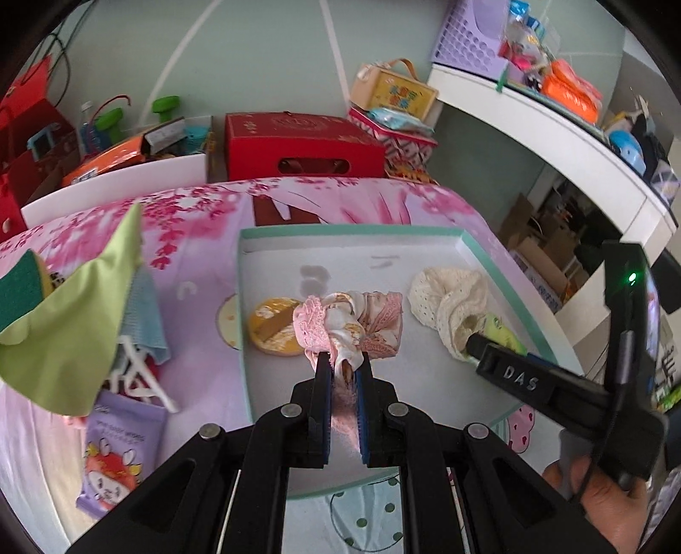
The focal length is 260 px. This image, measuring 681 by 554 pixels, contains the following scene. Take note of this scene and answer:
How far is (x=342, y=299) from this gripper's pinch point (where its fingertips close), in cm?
3.2

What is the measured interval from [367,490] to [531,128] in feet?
2.170

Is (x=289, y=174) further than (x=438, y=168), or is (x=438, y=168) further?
(x=438, y=168)

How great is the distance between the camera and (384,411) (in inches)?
3.06

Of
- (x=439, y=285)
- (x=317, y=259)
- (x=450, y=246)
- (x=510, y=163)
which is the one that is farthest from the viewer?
(x=510, y=163)

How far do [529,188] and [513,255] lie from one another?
127.4 centimetres

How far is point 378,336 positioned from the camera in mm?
133

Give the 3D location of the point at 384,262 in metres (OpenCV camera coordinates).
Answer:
(0.051, -0.035, 0.292)

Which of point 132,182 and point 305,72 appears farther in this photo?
point 305,72

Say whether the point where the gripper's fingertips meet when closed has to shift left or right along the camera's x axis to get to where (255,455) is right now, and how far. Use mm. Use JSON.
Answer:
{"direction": "left", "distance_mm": 21}

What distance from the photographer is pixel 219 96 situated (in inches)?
18.52

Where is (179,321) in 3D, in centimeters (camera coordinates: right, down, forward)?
(-13.7, 2.4, 19.4)

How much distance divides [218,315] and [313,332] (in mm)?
126

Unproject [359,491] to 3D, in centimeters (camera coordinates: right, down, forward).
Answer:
(1.4, 13.6, 14.2)

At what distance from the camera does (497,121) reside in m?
0.431

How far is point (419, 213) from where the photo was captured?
39.3cm

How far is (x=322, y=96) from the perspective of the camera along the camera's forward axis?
57.9 cm

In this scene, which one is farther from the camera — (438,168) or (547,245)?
(547,245)

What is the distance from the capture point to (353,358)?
4.21 inches

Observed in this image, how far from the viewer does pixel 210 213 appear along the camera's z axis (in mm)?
292

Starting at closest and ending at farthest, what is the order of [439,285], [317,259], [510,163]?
[439,285]
[317,259]
[510,163]

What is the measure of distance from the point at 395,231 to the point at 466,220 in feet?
0.707

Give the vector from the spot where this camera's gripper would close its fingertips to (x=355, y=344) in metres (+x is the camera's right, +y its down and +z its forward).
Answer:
(0.007, -0.012, -0.017)

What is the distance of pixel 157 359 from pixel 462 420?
24.6 cm

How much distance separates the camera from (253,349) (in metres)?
0.193

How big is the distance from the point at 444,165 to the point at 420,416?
1.133 meters

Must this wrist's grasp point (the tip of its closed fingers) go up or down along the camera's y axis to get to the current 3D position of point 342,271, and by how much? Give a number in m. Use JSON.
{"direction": "up", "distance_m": 0.058}
